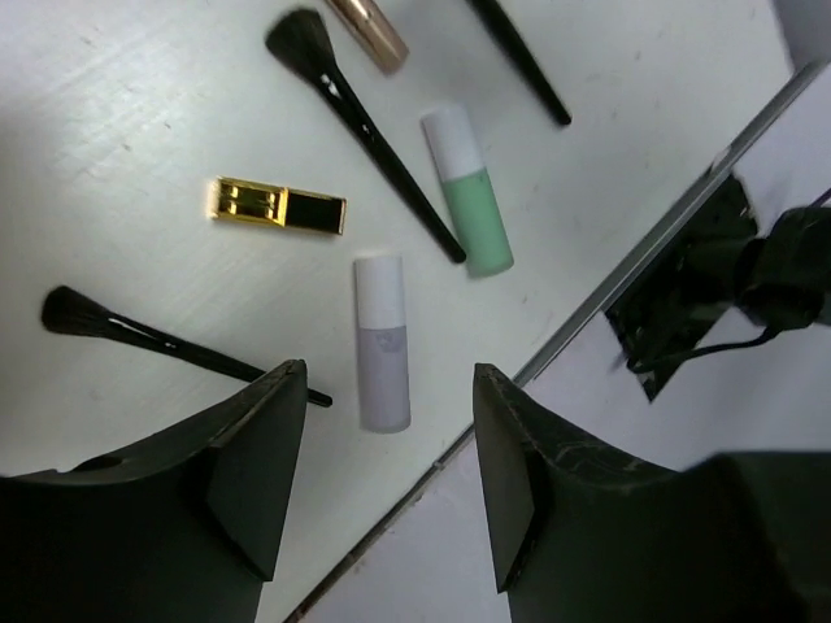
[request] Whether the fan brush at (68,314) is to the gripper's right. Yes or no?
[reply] No
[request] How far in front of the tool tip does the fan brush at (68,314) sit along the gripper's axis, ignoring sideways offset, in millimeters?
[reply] Around 87 mm forward.
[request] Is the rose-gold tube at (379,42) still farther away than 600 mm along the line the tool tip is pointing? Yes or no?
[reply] No
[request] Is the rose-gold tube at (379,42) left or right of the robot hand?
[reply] Left, no doubt.
